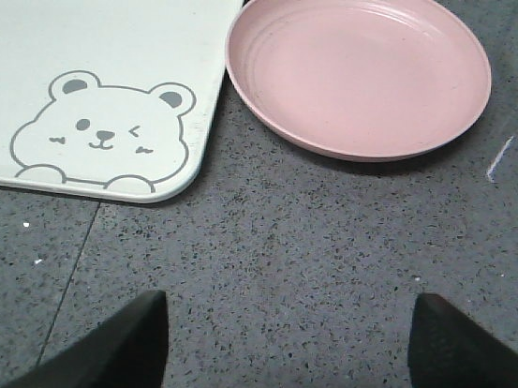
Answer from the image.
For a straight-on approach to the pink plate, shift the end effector 5 centimeters to the right and 4 centimeters up.
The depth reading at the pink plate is 37 centimeters.
